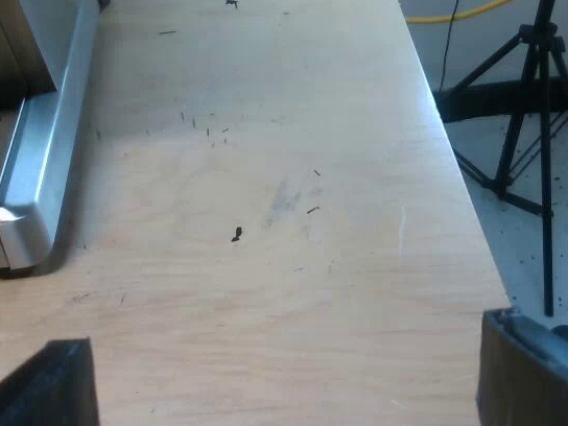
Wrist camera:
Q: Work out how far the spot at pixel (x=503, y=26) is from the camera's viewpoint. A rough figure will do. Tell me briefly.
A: Somewhere near 142 cm.
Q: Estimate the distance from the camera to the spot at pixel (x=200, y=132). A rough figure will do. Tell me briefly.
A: About 51 cm.
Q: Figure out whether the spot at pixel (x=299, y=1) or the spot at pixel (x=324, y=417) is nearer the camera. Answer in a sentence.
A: It looks like the spot at pixel (x=324, y=417) is nearer.
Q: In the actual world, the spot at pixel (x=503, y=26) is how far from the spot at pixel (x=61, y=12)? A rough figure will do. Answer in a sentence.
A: They're about 115 cm apart.
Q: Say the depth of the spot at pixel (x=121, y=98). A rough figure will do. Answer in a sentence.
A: It's about 55 cm away.
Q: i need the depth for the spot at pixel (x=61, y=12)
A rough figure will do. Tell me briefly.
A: Estimated at 51 cm.
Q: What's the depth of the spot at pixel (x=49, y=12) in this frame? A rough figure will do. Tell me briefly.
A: About 48 cm.
